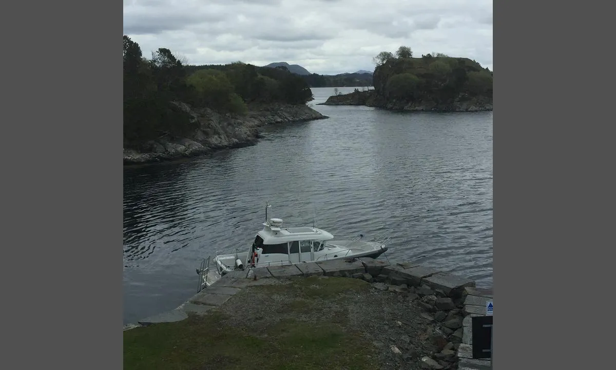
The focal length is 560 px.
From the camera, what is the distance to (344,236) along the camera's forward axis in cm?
3588

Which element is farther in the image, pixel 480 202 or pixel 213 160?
pixel 213 160

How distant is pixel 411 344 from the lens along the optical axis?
14680mm

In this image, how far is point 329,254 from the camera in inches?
1034

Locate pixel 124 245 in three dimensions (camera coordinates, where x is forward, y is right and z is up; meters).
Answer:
(35.50, -11.63, -3.86)

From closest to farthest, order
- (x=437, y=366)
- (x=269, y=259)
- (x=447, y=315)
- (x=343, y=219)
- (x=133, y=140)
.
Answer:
1. (x=437, y=366)
2. (x=447, y=315)
3. (x=269, y=259)
4. (x=343, y=219)
5. (x=133, y=140)

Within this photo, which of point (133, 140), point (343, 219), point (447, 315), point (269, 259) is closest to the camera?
point (447, 315)

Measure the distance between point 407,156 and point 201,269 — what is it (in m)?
52.3

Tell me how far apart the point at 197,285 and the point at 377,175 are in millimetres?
34168

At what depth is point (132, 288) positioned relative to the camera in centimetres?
2844

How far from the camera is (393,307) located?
17.1 m

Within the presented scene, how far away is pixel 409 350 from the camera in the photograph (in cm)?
1419

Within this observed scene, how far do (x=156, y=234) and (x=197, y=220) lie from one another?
13.5 feet

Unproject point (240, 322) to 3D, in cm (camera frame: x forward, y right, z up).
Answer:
(1577, -191, -388)

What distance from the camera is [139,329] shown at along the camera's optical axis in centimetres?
1534

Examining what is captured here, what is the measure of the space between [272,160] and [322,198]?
84.5ft

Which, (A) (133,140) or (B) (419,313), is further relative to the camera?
(A) (133,140)

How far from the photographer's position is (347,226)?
38.6 m

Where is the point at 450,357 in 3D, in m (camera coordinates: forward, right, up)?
(13.92, 3.55, -4.30)

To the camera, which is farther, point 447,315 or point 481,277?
point 481,277

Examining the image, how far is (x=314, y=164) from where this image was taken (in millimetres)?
69188

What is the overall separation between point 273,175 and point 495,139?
5600 cm

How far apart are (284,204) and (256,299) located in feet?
94.7
